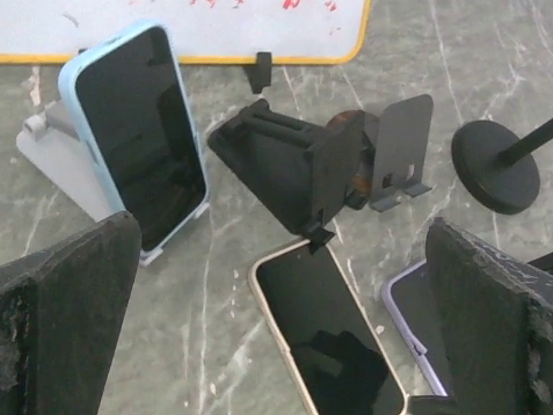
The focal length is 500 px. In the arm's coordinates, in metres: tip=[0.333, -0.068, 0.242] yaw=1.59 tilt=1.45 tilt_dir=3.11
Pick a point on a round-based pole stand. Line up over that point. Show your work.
Round-based pole stand: at (502, 183)
Where the gripper would land: (154, 355)
Gap right in the picture ≈ 0.332 m
Gap up in the picture ≈ 0.198 m
Picture right, in the arm's axes = (cos(yaw), sin(yaw)) = (cos(1.59), sin(1.59)) = (-0.019, 1.000)
Picture up, in the arm's axes = (-sin(yaw), cos(yaw)) = (-1.000, -0.019)
Move = gap right × picture right + gap up × picture up = 0.332 × (-0.019, 1.000) + 0.198 × (-1.000, -0.019) = (-0.204, 0.328) m
Goal = tip + move = (0.333, -0.068) + (-0.204, 0.328) = (0.129, 0.260) m
Distance to move = √((-0.204)² + 0.328²) = 0.386 m
Lined up already (within 0.02 m)? 0.386 ≥ 0.02, so no
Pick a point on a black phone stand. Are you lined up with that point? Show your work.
Black phone stand: at (260, 146)
Where the gripper would land: (154, 355)
Gap right in the picture ≈ 0.061 m
Gap up in the picture ≈ 0.177 m
Picture right, in the arm's axes = (cos(yaw), sin(yaw)) = (cos(1.59), sin(1.59)) = (-0.019, 1.000)
Picture up, in the arm's axes = (-sin(yaw), cos(yaw)) = (-1.000, -0.019)
Move = gap right × picture right + gap up × picture up = 0.061 × (-0.019, 1.000) + 0.177 × (-1.000, -0.019) = (-0.178, 0.058) m
Goal = tip + move = (0.333, -0.068) + (-0.178, 0.058) = (0.155, -0.010) m
Distance to move = √((-0.178)² + 0.058²) = 0.187 m
Lined up (within 0.02 m)? 0.187 ≥ 0.02, so no
